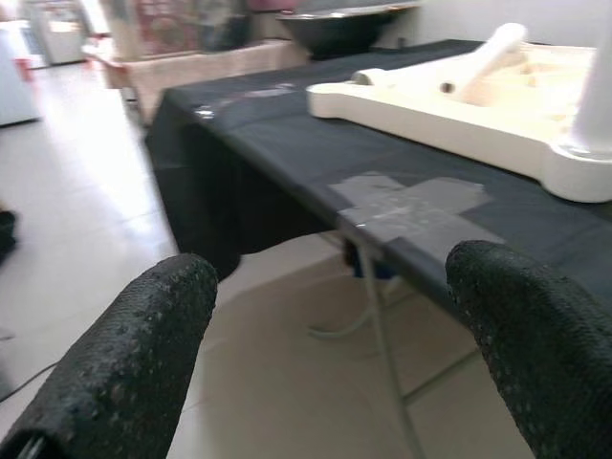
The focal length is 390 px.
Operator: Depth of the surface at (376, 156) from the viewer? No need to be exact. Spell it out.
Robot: Forty-seven centimetres.
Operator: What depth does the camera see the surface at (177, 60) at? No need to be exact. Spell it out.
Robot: One hundred nineteen centimetres.
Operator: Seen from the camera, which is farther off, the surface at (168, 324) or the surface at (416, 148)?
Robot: The surface at (416, 148).
